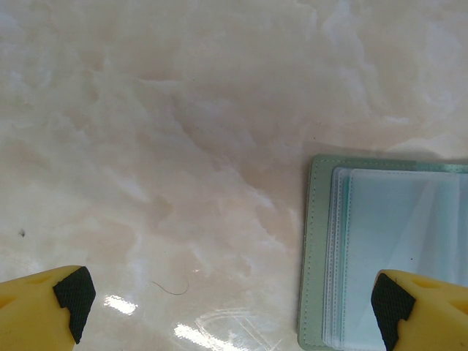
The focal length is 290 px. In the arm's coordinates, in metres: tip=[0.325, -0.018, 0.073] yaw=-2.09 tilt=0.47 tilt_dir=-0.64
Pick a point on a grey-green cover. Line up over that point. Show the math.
Grey-green cover: pixel (324, 164)
Where the gripper would land: (224, 242)
Gap right in the picture: about 0.054 m
Gap up in the picture: about 0.043 m
Picture right, in the arm's axes = (cos(yaw), sin(yaw)) = (cos(-2.09), sin(-2.09)) = (-0.496, -0.868)
Picture up, in the arm's axes = (-sin(yaw), cos(yaw)) = (0.868, -0.496)
Move = gap right * picture right + gap up * picture up = 0.054 * (-0.496, -0.868) + 0.043 * (0.868, -0.496) = (0.011, -0.068) m
New position = tip + move = (0.325, -0.018) + (0.011, -0.068) = (0.336, -0.086) m
Distance to move = sqrt(0.011^2 + (-0.068)^2) = 0.069 m
Lined up before moving (within 0.02 m)? 0.069 >= 0.02, so no
